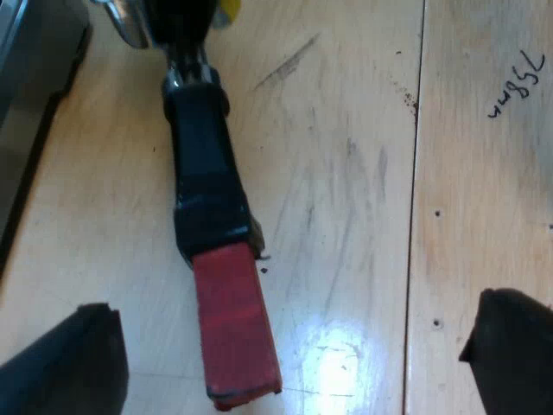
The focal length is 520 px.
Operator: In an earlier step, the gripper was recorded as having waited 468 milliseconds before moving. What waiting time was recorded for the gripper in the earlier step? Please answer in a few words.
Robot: 468 milliseconds.
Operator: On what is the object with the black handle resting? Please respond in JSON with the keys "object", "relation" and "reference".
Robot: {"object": "black-handled object", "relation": "on", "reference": "wooden surface"}
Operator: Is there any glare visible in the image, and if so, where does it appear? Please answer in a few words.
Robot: Yes, a bright reflection near the bottom centre.
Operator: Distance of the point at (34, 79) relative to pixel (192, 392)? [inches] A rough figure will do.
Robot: 8 in
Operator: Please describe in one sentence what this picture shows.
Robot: A black-handled tool with a red end piece and a metallic head lies on a scuffed wooden surface, with dark gripper fingers visible at the lower left and right edges.
